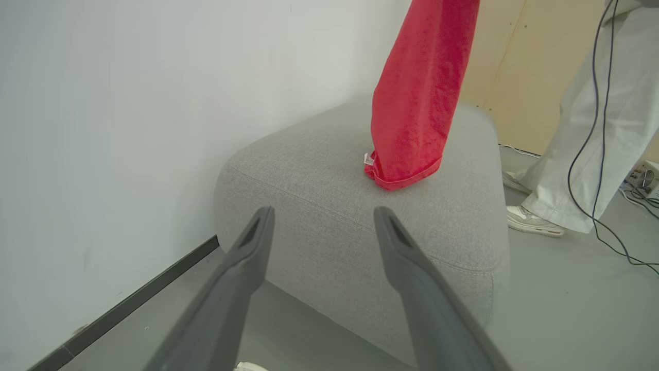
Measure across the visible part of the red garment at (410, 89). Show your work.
Real size ≈ 10.9 cm
Opposite edges: (379, 81), (457, 101)
Size in pixels = √((457 − 379)² + (101 − 81)²) = 81 px
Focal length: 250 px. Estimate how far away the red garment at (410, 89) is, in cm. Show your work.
Distance = focal length × real size / size in pixels = 250 × 10.9 / 81 = 33.6 cm
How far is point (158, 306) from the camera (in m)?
0.541
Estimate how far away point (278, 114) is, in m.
0.728
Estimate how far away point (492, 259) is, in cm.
34.2
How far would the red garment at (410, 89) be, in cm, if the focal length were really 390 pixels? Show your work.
Distance = focal length × real size / size in pixels = 390 × 10.9 / 81 = 52.5 cm
